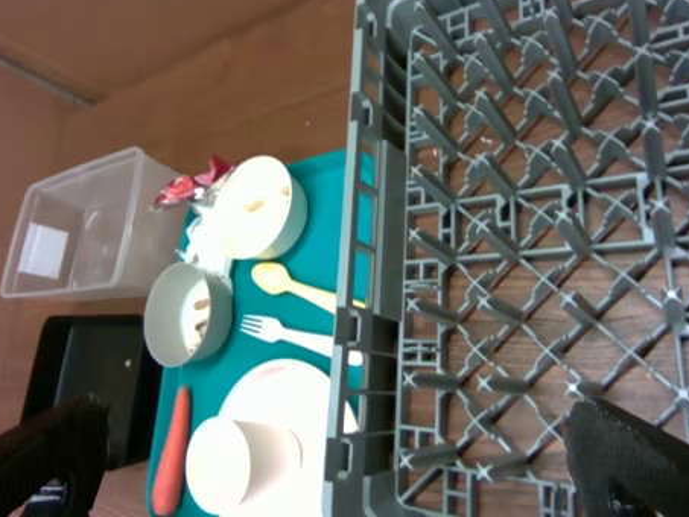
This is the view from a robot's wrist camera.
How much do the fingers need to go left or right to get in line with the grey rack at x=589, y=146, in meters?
Roughly 0.200 m right for the grey rack at x=589, y=146.
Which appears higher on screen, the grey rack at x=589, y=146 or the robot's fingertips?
In the picture, the grey rack at x=589, y=146 appears higher than the robot's fingertips.
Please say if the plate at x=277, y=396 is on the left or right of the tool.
Easy: left.
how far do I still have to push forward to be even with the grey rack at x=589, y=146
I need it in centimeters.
Approximately 31.9 cm.
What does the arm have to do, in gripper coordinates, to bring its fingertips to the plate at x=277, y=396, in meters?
In the end effector's own frame, reaching the plate at x=277, y=396 takes a move of 0.062 m left, 0.278 m down and 0.316 m forward.
